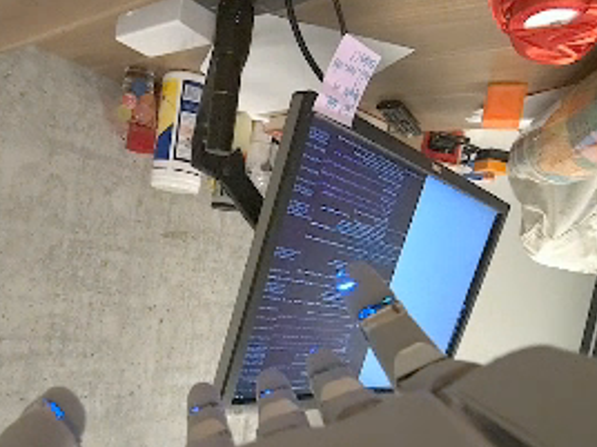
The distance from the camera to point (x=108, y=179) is 112.7 centimeters.
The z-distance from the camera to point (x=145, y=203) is 123.1 centimeters.
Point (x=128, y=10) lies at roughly 66.7 centimeters from the camera.
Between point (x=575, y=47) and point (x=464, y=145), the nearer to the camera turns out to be point (x=575, y=47).
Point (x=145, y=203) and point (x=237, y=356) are 73.8 centimeters apart.
